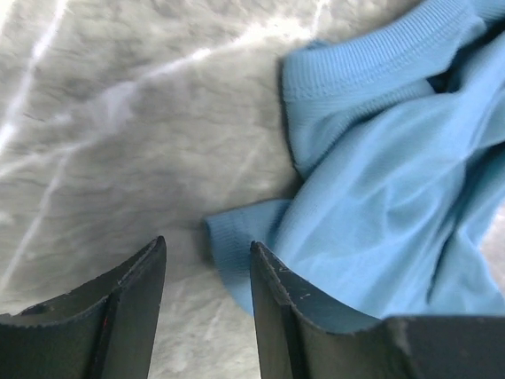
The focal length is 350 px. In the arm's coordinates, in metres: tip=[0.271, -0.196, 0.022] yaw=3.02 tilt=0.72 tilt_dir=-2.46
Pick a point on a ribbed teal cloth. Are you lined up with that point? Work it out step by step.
Ribbed teal cloth: at (395, 110)
Spot straight below the gripper: (193, 236)
Error right in the image ≈ 0.095 m
Error up in the image ≈ 0.055 m
Image right, in the arm's axes = (cos(yaw), sin(yaw)) = (cos(3.02), sin(3.02)) = (-0.993, 0.121)
Image up, in the arm's axes = (-sin(yaw), cos(yaw)) = (-0.121, -0.993)
Move = error right * image right + error up * image up = 0.095 * (-0.993, 0.121) + 0.055 * (-0.121, -0.993) = (-0.101, -0.043) m
Goal = tip + move = (0.271, -0.196) + (-0.101, -0.043) = (0.170, -0.239) m
Length of the move = sqrt((-0.101)^2 + (-0.043)^2) = 0.110 m
Lined up (within 0.02 m)? 0.110 >= 0.02, so no
